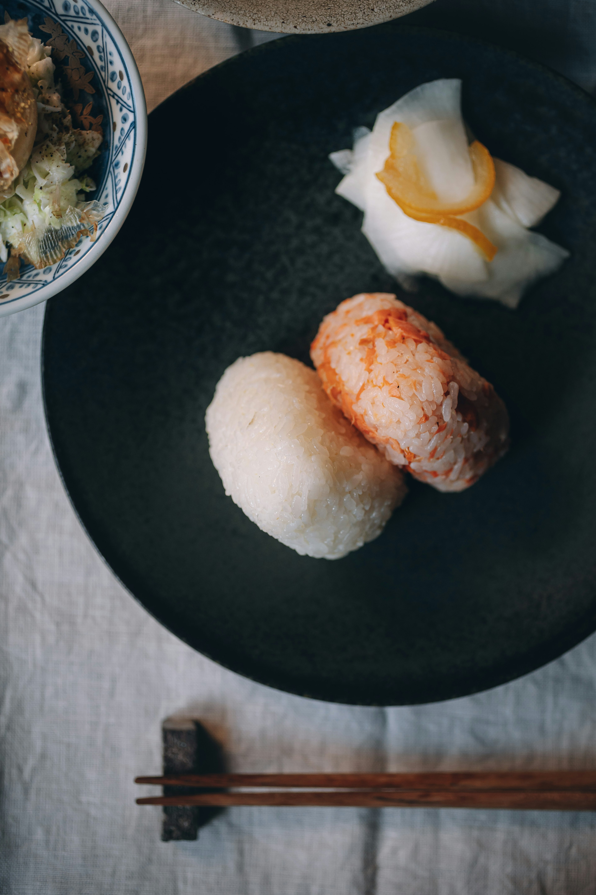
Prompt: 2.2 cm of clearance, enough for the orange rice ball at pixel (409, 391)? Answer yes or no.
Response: No.

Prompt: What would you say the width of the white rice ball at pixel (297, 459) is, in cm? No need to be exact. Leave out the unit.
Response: 5

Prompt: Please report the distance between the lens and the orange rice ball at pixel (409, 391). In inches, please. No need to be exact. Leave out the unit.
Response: 9

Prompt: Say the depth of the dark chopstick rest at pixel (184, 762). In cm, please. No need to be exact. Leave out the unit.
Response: 27

